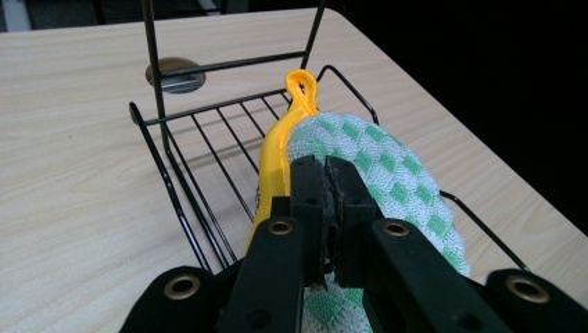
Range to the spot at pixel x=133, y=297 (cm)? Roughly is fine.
16 centimetres
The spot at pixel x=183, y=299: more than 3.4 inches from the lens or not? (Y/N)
N
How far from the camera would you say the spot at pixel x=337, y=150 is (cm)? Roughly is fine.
15 centimetres
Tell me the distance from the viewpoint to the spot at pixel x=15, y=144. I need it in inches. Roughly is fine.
8 inches
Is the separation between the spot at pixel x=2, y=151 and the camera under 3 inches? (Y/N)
N
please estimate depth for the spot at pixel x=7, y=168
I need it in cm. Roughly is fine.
18 centimetres
